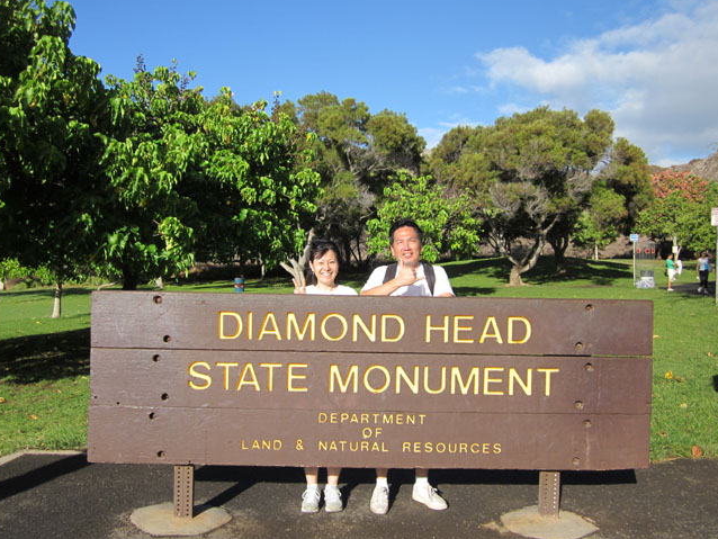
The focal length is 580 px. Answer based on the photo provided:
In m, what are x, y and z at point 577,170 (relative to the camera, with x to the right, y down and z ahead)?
(10.79, -4.88, 28.67)

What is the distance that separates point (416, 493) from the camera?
3.80 meters

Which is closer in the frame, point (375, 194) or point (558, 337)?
point (558, 337)

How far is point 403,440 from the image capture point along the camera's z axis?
3.44 meters

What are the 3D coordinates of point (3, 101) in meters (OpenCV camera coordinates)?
(-3.38, -1.60, 5.58)

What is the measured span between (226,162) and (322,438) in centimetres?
722

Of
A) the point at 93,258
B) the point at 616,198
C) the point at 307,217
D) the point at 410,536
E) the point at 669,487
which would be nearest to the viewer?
the point at 410,536

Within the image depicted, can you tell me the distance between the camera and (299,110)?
3418cm

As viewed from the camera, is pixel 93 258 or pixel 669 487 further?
pixel 93 258

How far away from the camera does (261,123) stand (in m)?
12.4

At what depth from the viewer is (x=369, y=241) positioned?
23716mm

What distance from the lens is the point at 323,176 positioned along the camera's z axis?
30952mm

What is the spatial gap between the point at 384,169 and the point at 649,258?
24.5 meters

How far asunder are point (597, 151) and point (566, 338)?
2859cm

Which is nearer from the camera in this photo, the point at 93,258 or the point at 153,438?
the point at 153,438

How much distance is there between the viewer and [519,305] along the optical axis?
3366 mm

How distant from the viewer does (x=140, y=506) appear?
12.2 feet

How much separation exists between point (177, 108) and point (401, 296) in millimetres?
8388

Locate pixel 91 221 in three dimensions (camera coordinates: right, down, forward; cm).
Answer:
(-294, -53, 645)

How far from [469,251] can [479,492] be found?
71.4 ft

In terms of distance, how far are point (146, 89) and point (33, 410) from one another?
6.13m

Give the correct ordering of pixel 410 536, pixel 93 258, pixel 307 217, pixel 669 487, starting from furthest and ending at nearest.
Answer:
1. pixel 307 217
2. pixel 93 258
3. pixel 669 487
4. pixel 410 536

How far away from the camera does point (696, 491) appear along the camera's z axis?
3.91 m
